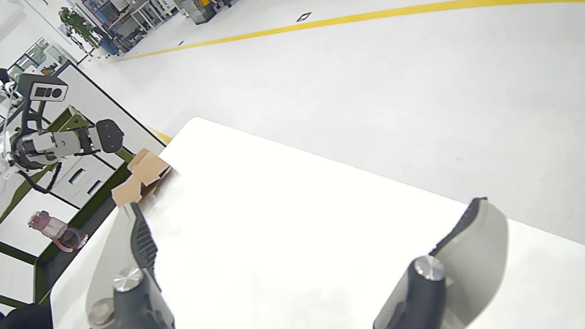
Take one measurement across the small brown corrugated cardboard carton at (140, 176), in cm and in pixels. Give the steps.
Actual span ≈ 15.5 cm
Endpoints: (116, 205), (157, 157)
Span in the image = sqrt((157 - 116)^2 + (205 - 157)^2) = 63 px
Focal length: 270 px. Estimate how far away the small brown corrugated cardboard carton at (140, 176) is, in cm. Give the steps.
Depth = focal length * actual span / span in the image = 270 * 15.5 / 63 = 66.4 cm
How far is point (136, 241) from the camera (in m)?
0.096
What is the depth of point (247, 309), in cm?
35.3
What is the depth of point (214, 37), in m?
3.261
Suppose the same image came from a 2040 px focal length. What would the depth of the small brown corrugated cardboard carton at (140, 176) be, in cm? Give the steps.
Depth = focal length * actual span / span in the image = 2040 * 15.5 / 63 = 501.9 cm
